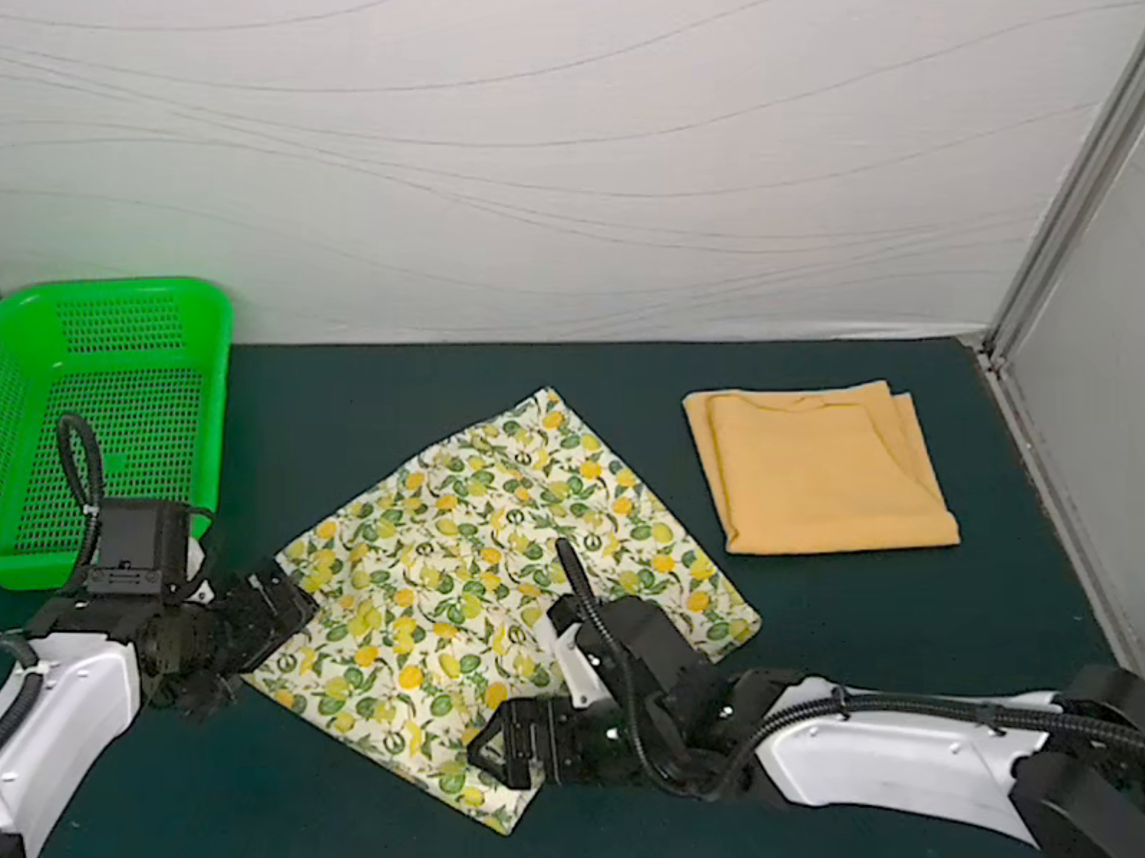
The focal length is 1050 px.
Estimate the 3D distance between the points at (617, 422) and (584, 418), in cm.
3.8
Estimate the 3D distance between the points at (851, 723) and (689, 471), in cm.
54.8
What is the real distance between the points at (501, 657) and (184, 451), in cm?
36.5
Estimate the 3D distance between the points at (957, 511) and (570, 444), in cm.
40.4
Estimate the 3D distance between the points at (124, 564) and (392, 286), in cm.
58.6
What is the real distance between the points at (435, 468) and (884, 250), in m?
0.565
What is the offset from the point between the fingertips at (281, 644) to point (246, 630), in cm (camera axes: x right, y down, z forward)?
-1.0, -3.0, -10.0
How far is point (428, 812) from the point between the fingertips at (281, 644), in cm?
18.9
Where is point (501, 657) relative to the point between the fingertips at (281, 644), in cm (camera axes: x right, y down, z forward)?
19.0, 2.4, 6.3
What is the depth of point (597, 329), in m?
1.255
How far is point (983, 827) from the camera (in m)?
0.536
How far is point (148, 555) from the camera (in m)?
0.704
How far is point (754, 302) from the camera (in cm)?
124.4
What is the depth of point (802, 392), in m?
1.168
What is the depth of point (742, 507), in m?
1.069
